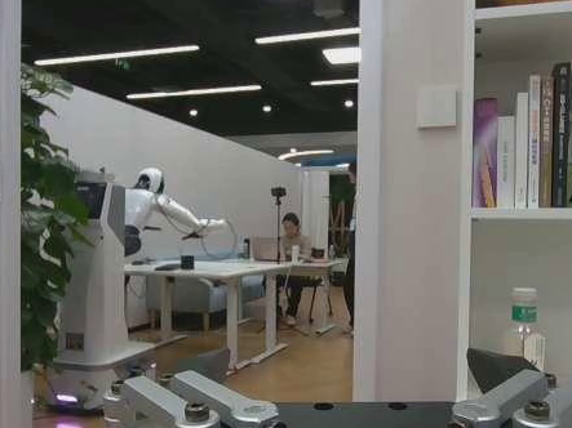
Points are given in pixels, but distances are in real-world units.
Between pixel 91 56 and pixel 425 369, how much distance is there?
7.22m

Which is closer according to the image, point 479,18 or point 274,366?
point 479,18

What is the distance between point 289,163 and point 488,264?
571.7cm

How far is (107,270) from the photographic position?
9.116 ft

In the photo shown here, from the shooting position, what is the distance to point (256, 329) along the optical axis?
4788 mm

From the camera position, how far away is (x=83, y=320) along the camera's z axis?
2741mm

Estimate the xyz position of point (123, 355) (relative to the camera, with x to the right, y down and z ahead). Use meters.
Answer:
(-0.905, 0.790, 2.843)

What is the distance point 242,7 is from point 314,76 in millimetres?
1215

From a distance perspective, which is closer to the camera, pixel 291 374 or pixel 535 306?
pixel 535 306

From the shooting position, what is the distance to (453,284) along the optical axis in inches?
42.93

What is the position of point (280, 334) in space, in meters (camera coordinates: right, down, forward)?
(-0.050, 1.143, 4.743)

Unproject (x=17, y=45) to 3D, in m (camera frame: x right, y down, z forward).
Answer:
(-0.860, -0.539, 1.714)

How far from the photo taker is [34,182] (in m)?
2.08

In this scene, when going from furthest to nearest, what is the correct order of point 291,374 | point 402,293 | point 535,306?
1. point 291,374
2. point 402,293
3. point 535,306

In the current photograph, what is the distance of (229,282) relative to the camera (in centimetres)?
331.7

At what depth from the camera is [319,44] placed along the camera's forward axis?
6.65 metres

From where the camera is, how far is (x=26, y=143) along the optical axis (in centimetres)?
228.7

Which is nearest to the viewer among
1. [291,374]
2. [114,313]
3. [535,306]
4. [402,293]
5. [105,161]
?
[535,306]

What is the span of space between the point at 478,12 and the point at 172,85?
698.3 cm

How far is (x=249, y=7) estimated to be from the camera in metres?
6.39

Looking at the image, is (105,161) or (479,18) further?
(105,161)

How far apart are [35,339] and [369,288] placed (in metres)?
1.66

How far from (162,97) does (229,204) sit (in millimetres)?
2356
